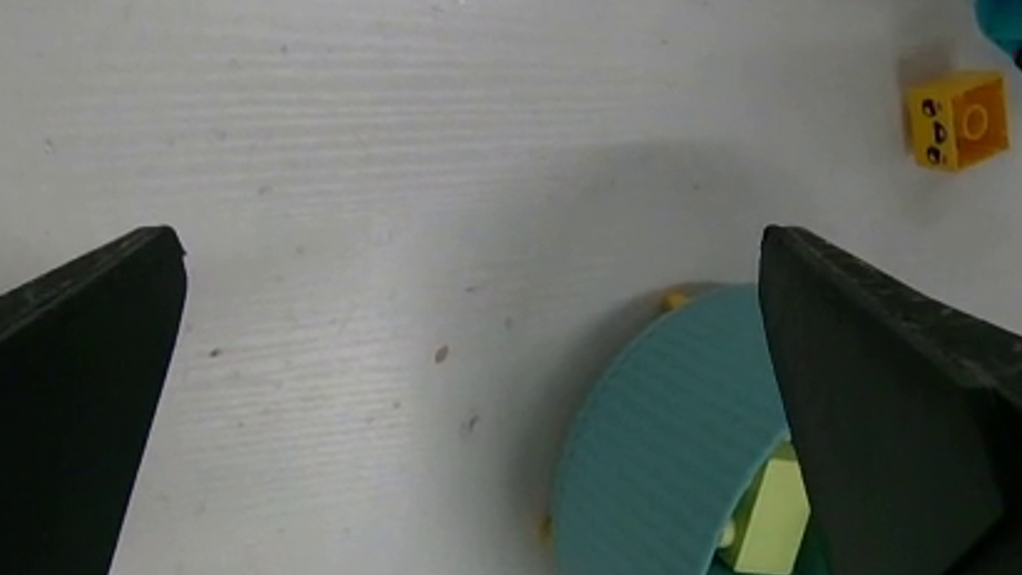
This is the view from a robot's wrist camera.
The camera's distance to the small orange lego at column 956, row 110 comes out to 37.1 cm.
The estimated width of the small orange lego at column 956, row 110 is 3.8 cm.
